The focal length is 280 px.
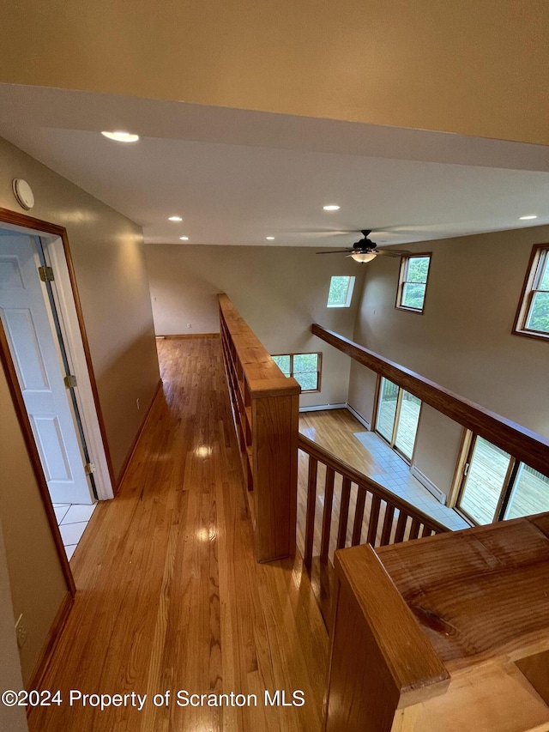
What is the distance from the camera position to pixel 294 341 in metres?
7.63

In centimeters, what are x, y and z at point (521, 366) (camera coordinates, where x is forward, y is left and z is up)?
(373, -327, 0)

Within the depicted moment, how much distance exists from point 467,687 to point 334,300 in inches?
305

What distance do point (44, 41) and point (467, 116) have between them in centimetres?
104

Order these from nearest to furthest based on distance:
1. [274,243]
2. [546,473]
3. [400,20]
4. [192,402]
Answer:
[400,20] → [546,473] → [192,402] → [274,243]

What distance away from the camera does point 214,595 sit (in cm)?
153

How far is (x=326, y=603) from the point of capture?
4.93 feet

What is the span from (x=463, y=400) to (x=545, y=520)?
274cm

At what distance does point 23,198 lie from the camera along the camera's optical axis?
1312 mm

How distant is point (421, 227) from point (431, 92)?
351 centimetres

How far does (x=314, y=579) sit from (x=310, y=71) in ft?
7.16

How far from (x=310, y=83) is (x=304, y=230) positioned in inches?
137

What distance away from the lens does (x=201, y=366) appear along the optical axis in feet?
17.2

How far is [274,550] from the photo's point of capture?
1.68m

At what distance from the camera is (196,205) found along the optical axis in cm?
246

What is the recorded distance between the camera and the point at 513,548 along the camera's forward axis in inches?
20.6

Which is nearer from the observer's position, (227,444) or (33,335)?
(33,335)

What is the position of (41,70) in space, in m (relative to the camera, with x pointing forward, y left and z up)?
(0.61, 0.50, 0.64)

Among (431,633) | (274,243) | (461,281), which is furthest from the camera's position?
(274,243)

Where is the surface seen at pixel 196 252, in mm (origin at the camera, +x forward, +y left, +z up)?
(6137, 1716, 2476)

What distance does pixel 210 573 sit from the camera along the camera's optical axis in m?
1.65

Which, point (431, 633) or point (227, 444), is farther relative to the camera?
point (227, 444)

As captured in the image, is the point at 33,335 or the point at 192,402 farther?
the point at 192,402
